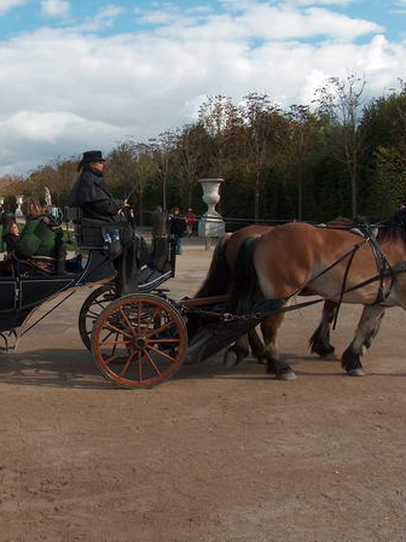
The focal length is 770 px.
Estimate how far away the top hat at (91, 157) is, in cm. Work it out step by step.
Opposite edges: (81, 159), (105, 158)
Actual size ≈ 24.8 cm
Size in the image = √((105 - 81)² + (159 - 158)²) = 24 px
Distance = focal length · actual size / size in the image = 770 · 24.8 / 24 = 795.7 cm
